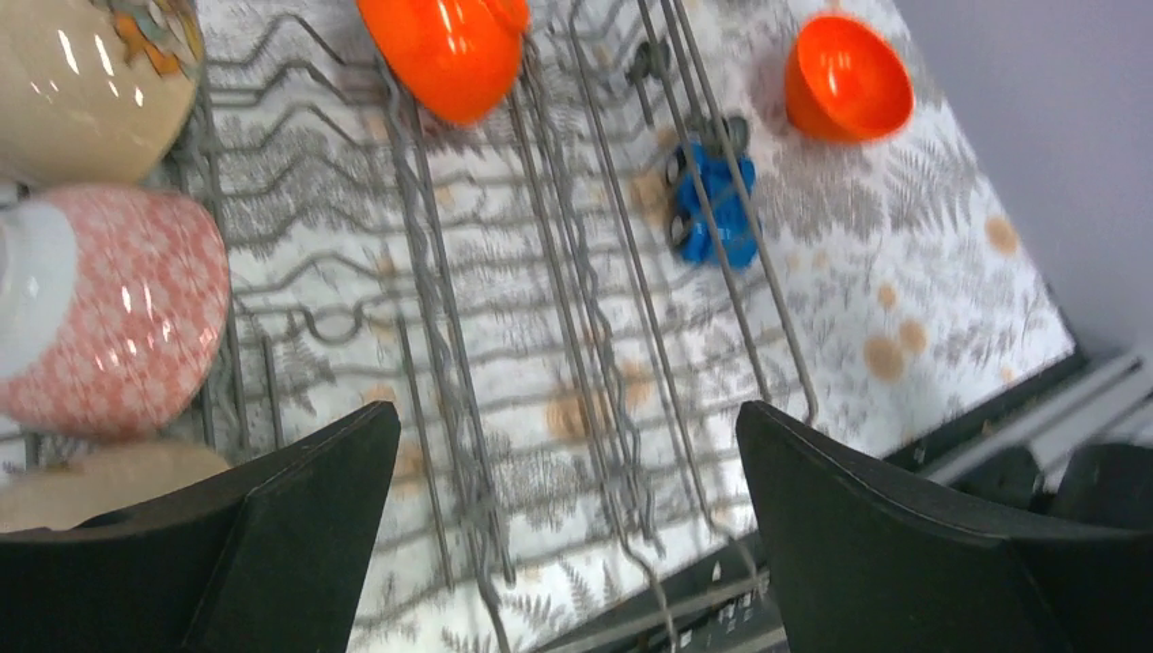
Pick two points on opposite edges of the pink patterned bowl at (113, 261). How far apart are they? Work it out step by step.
True span ≈ 10.2 cm
Edge pixels: (114, 185), (114, 441)
Span in pixels = 441 - 185 = 256 px
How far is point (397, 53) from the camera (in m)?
0.30
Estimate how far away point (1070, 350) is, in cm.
53.8
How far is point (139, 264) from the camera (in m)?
0.22
